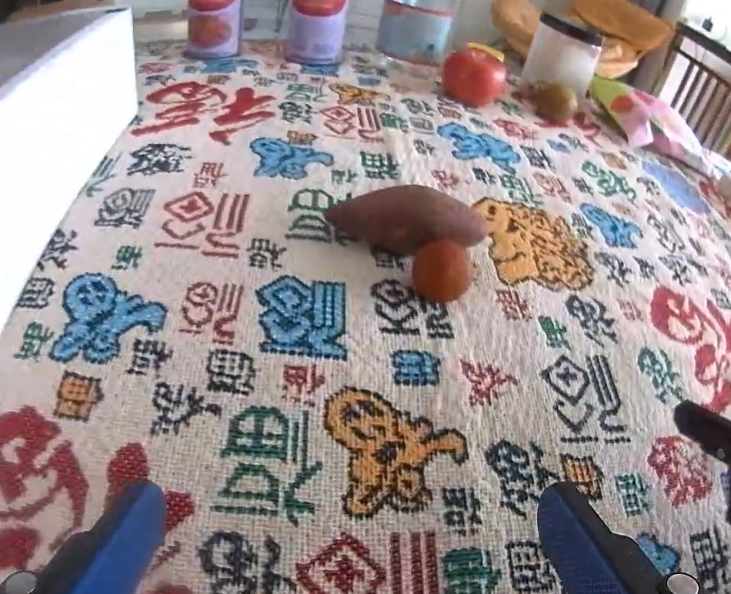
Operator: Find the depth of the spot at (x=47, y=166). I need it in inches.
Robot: 8.8 inches
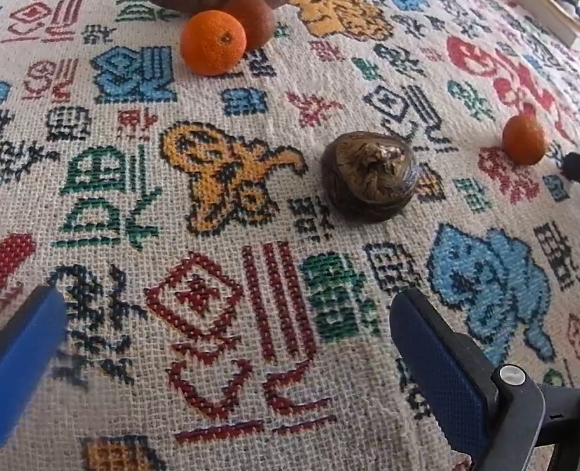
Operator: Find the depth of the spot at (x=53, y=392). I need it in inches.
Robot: 3.8 inches
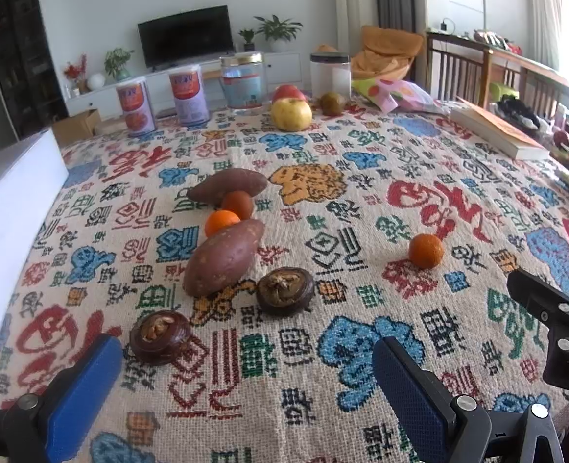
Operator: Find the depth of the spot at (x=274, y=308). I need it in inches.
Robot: 8.0 inches
